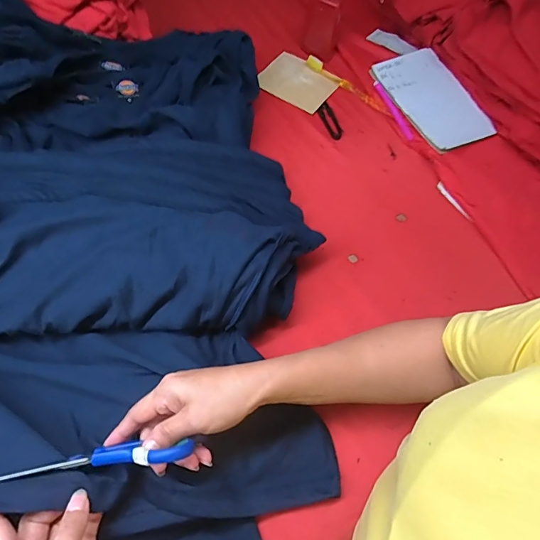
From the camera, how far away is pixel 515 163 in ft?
1.984

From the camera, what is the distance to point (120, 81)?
579 mm

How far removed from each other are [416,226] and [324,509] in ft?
1.228

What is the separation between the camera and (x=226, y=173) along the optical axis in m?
0.512

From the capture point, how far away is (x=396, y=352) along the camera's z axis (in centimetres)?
38.3

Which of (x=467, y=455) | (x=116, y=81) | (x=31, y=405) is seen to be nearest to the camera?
(x=467, y=455)

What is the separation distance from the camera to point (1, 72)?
0.493m

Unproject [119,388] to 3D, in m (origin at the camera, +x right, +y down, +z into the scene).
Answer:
(-0.150, 0.118, 0.403)

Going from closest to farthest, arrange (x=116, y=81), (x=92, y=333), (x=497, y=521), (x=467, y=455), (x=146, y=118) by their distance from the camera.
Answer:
(x=497, y=521) < (x=467, y=455) < (x=92, y=333) < (x=146, y=118) < (x=116, y=81)

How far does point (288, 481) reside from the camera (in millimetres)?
407

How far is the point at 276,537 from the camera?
39.7cm

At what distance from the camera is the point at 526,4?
616 millimetres

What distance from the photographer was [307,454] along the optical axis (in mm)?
423

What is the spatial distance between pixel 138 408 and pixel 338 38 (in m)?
0.691

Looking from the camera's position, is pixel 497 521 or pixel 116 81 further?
pixel 116 81

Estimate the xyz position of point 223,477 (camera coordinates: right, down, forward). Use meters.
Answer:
(-0.044, 0.197, 0.383)

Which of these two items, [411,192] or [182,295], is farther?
[411,192]

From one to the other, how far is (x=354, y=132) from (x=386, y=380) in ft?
1.370

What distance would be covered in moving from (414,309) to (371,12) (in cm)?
61.2

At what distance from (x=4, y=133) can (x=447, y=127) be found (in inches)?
25.56

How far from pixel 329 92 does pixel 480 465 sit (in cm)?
60.5

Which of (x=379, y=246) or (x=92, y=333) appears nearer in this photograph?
(x=92, y=333)

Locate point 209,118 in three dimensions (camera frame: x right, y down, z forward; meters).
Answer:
(-0.080, -0.201, 0.533)
